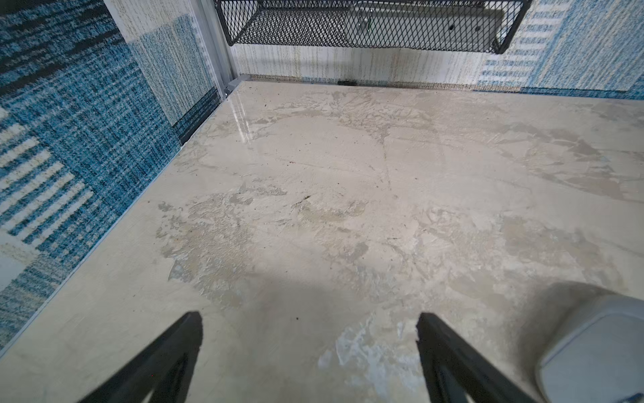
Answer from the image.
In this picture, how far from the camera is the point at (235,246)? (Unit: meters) 0.196 m
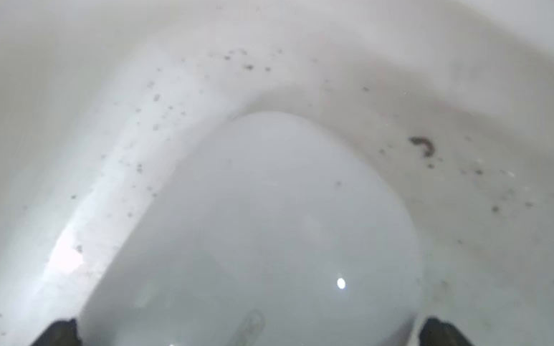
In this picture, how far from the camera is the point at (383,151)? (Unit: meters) 0.121 m
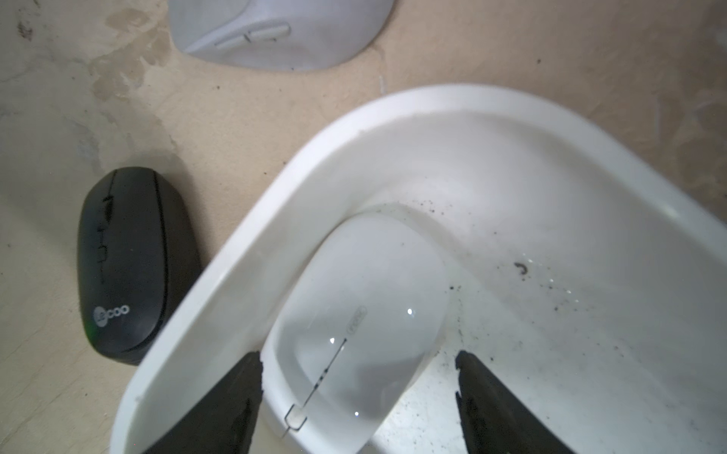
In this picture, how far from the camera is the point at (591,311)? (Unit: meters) 0.111 m
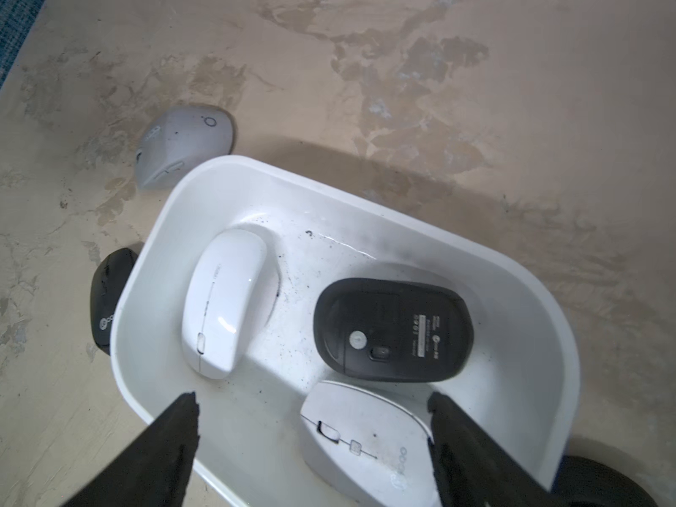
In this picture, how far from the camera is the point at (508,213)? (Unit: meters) 0.210 m
